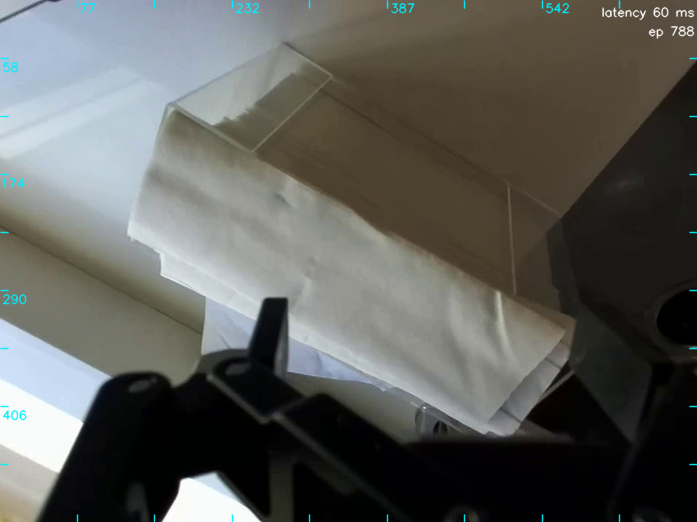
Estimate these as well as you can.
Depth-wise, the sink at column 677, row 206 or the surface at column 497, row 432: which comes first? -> the surface at column 497, row 432
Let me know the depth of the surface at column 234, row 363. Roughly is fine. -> ~12 centimetres
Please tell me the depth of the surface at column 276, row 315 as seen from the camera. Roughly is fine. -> ~14 centimetres
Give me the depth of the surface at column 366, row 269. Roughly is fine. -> ~29 centimetres
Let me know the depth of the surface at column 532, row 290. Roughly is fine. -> ~31 centimetres
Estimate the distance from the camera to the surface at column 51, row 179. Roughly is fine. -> ~54 centimetres
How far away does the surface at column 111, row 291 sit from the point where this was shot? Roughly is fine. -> ~59 centimetres
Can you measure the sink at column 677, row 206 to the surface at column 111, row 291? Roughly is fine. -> ~63 centimetres
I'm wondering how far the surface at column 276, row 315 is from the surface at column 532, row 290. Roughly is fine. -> ~21 centimetres
